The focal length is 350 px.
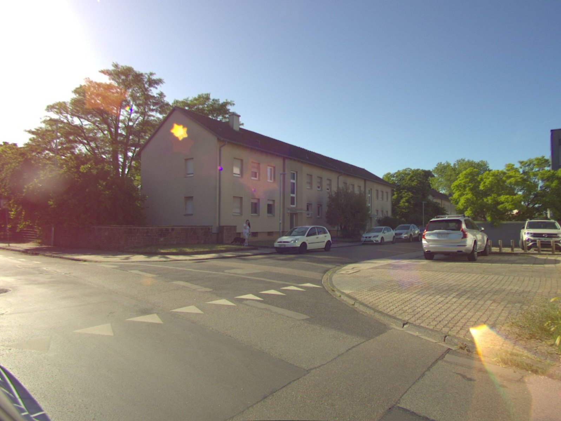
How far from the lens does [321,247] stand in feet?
63.8

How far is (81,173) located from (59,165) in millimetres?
5279

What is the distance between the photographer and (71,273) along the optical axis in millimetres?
10945

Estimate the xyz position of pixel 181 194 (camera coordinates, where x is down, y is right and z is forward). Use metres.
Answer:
(-1.21, -7.42, 26.44)

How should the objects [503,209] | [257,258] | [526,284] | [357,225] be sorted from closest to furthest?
[526,284] → [257,258] → [503,209] → [357,225]

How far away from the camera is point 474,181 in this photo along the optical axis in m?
29.1

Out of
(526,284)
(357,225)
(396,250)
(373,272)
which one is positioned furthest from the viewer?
(357,225)

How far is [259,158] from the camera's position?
92.2 feet

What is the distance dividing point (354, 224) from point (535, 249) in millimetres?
14953

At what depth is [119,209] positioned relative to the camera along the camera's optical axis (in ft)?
78.6

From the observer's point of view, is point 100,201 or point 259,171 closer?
point 100,201

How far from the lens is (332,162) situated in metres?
44.7

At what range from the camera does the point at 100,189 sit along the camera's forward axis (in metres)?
22.7

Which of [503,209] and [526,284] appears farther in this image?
[503,209]

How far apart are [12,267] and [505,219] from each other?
101 feet

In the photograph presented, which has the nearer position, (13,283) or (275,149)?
(13,283)

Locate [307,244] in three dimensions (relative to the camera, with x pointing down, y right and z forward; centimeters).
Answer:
(175, 142, 1831)

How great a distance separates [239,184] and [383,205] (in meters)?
30.5

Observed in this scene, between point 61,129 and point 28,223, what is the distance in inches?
498

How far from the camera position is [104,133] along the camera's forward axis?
3187 centimetres

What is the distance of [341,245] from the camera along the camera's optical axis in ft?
88.5

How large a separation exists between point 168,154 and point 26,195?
32.3ft

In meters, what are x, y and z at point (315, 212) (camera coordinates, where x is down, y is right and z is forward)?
(0.18, 3.52, 35.09)
